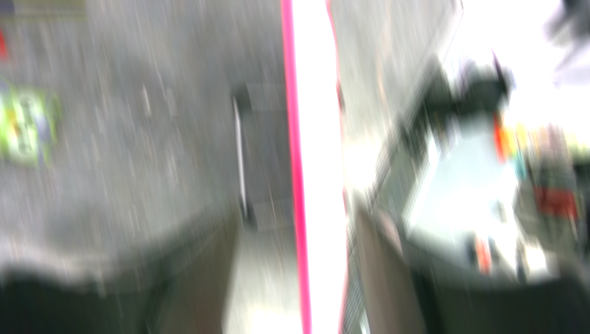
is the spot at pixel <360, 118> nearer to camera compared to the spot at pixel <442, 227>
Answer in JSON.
{"result": true}
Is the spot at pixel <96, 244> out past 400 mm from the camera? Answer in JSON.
{"result": false}
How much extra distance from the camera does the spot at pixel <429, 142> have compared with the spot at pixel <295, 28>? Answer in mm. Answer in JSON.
{"result_mm": 466}
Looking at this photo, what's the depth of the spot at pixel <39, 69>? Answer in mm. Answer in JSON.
{"result_mm": 253}
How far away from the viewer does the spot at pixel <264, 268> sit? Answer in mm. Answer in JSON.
{"result_mm": 394}
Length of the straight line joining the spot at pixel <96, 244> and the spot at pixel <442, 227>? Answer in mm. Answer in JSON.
{"result_mm": 642}
